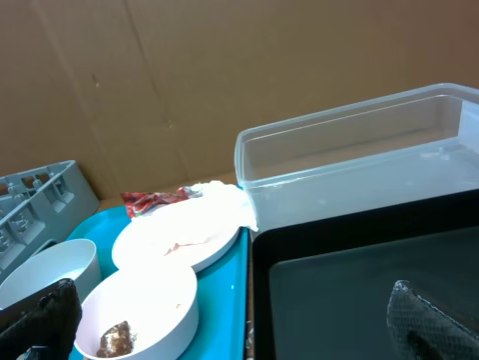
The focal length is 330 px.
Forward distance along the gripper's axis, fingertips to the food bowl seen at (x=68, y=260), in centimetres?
28.7 cm.
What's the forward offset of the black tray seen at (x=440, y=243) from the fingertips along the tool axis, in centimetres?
20.5 cm.
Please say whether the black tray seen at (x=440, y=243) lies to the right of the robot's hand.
Yep.
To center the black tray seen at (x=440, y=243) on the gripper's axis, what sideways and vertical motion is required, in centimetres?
Right 21.4 cm, down 12.8 cm.
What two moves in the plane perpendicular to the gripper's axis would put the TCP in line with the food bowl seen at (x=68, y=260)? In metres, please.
Left 0.230 m, down 0.218 m.
